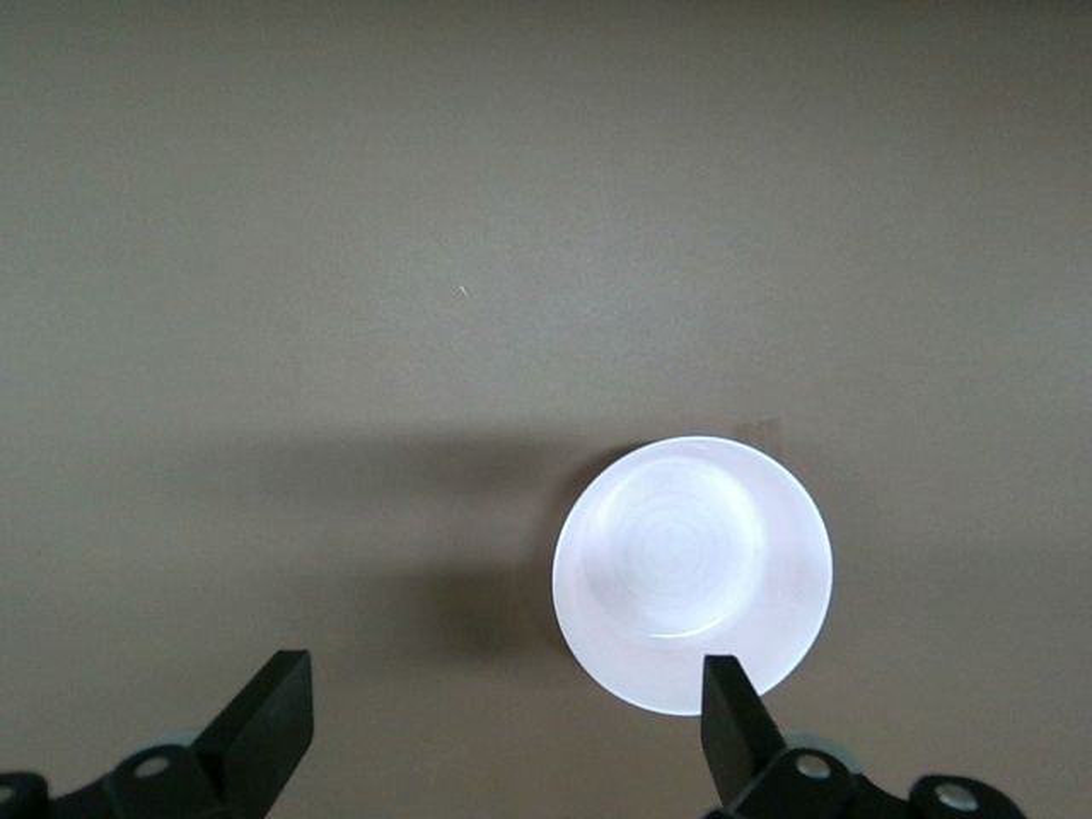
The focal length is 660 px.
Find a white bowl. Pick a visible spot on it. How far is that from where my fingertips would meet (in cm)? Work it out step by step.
Where the fingertips would meet: at (509, 667), depth: about 16.4 cm
White bowl: at (691, 555), depth: about 32.2 cm
Forward = object depth - fingertip depth = 32.2 - 16.4 = 15.8 cm
Right of the fingertips: about 7.9 cm
Down from the fingertips: about 0.5 cm
Distance = sqrt(forward^2 + right^2 + down^2) = sqrt(15.8^2 + 7.9^2 + 0.5^2) = 17.7 cm
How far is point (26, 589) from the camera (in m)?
0.304
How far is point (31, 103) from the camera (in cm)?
29.2
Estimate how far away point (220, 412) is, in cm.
30.4
